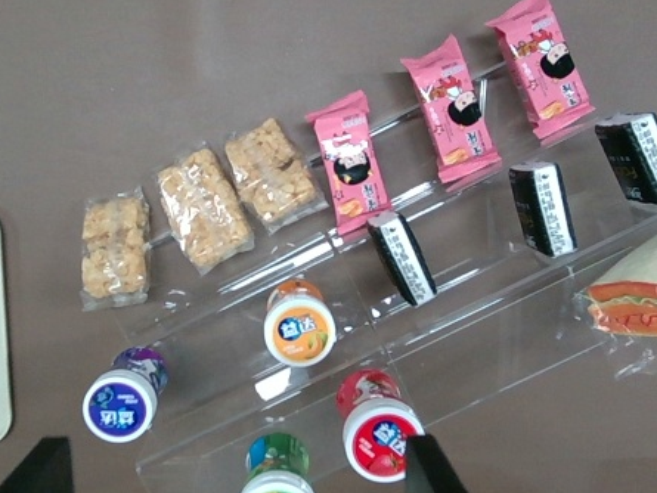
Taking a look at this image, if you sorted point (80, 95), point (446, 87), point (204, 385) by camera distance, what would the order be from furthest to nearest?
point (204, 385) → point (80, 95) → point (446, 87)

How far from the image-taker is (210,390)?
1.993 feet

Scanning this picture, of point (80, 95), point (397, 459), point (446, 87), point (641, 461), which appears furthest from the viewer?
point (641, 461)

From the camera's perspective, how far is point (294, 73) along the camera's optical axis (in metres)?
0.576

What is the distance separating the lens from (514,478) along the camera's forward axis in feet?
2.135

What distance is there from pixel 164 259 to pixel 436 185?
29.3 centimetres

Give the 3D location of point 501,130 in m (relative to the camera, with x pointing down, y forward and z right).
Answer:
(-0.118, 0.595, 0.174)

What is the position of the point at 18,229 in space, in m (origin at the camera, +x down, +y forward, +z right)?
(-0.018, 0.570, -0.326)

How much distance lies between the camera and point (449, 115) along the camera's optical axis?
1.729 feet

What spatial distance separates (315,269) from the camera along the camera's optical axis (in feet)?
1.960

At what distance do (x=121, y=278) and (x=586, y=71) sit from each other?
0.510 m

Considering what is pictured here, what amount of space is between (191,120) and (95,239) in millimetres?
155

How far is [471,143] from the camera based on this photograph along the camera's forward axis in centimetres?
53.3

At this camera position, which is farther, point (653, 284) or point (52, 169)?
point (52, 169)

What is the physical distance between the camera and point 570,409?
0.646m

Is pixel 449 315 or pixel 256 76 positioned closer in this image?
pixel 256 76

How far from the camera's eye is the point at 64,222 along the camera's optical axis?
574 mm

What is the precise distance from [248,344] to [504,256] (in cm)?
28.6

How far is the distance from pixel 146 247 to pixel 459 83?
33.6cm

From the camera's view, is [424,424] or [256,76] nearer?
[256,76]

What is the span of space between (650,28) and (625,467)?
18.53 inches

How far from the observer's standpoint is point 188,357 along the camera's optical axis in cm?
60.0

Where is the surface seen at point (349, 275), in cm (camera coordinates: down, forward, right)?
(3.0, 60.1, 2.0)
